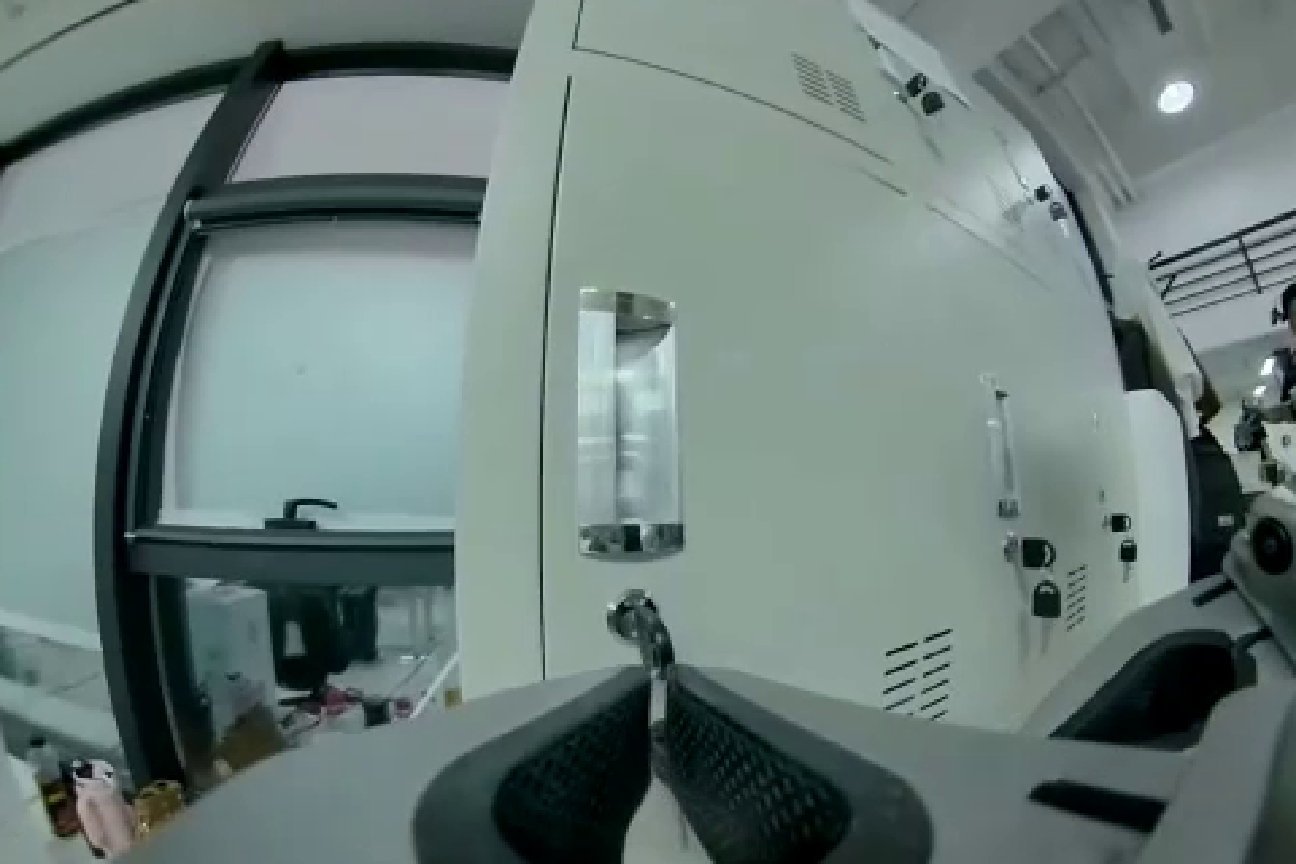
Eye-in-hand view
Prompt: Along its longest axis, how long is the handle at (630,454) in inches? Answer in JSON.
Response: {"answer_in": 4.3}

Prompt: What would you say the width of the handle at (630,454) is in inches? Answer in JSON.
Response: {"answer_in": 1.6}

